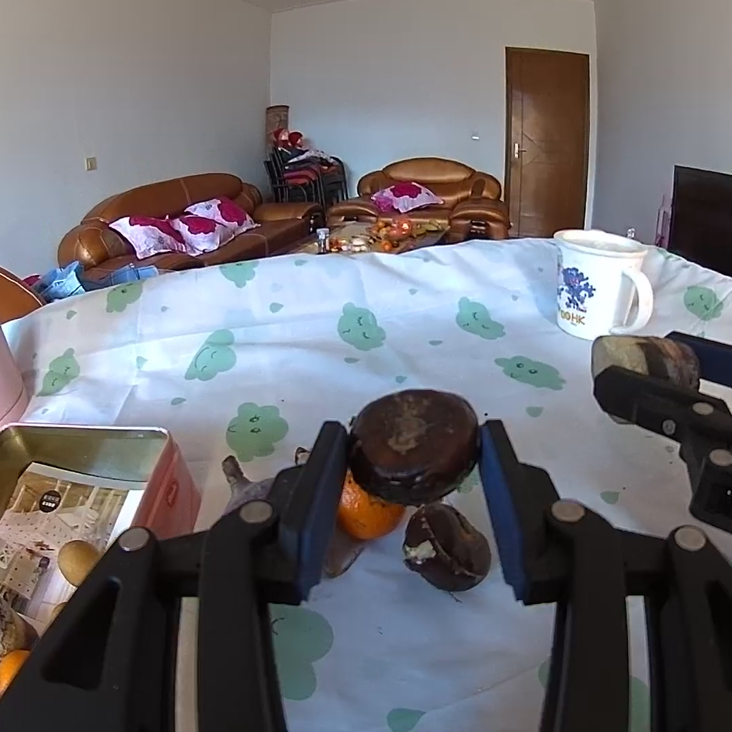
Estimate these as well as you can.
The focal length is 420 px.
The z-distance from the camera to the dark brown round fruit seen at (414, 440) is 10.9 centimetres.
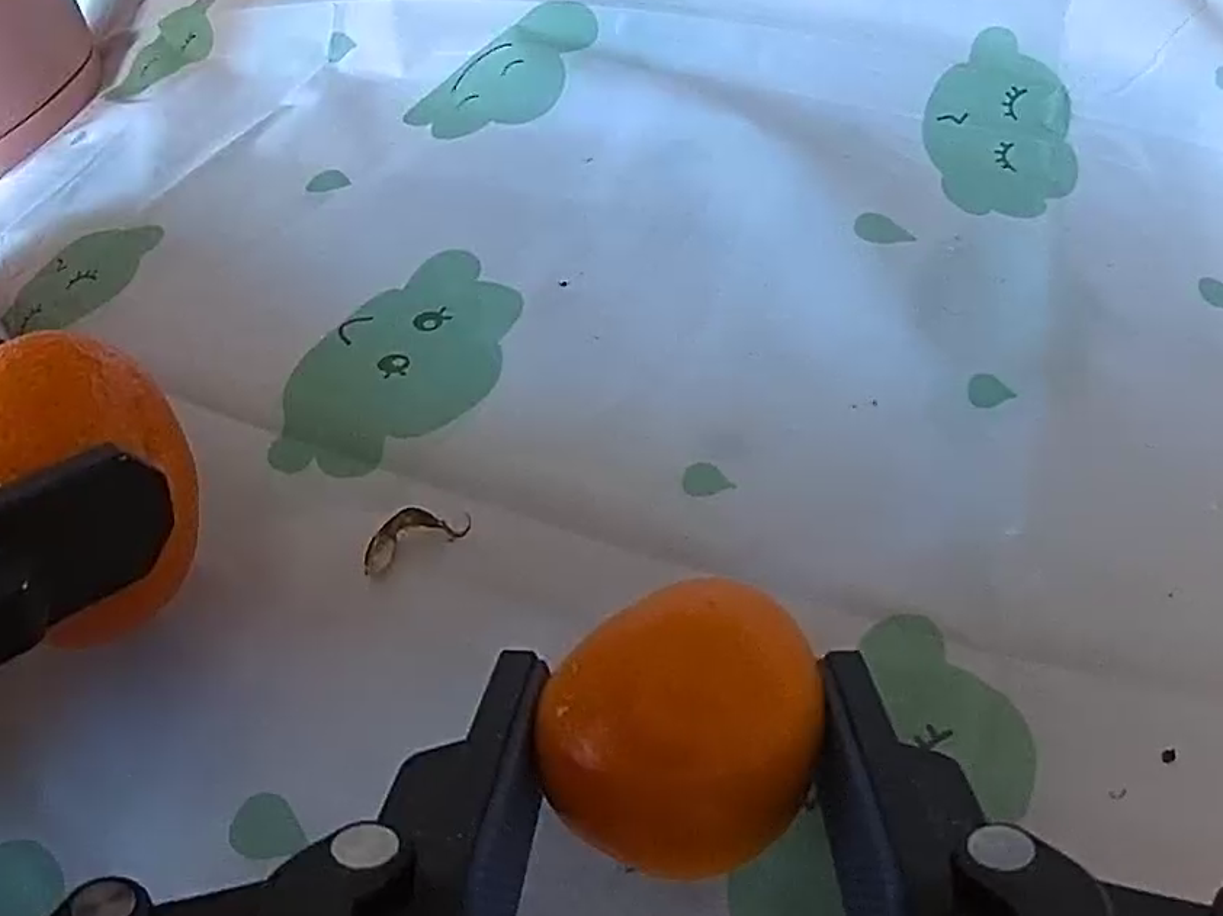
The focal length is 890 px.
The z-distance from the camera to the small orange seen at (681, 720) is 9.5 centimetres.
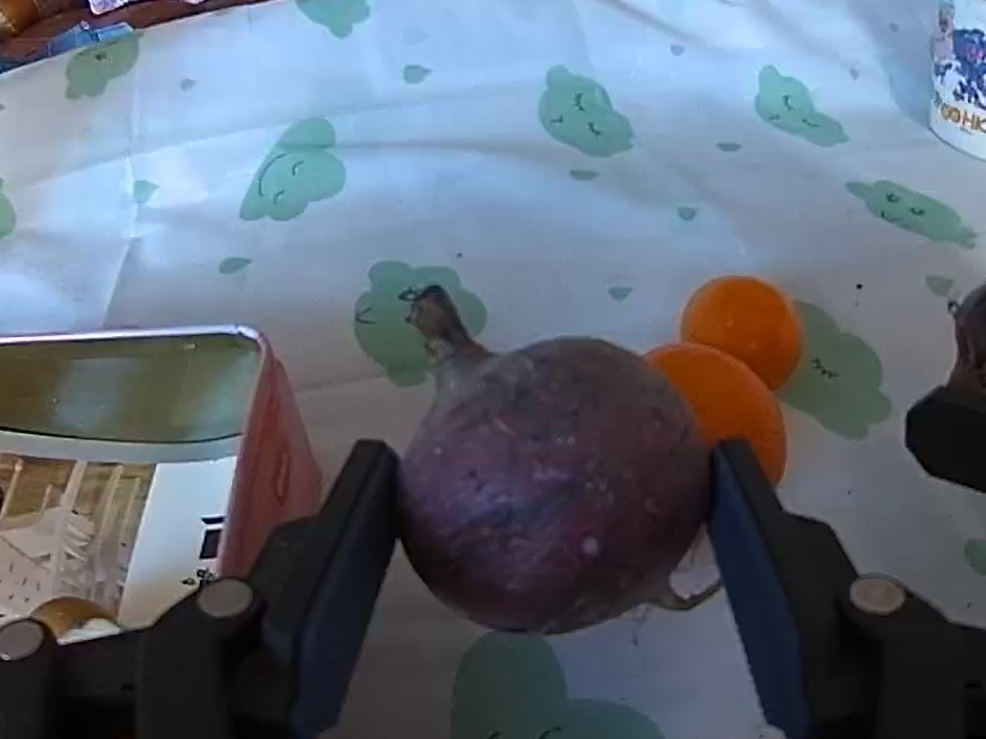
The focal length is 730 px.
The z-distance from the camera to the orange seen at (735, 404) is 15.7 centimetres.
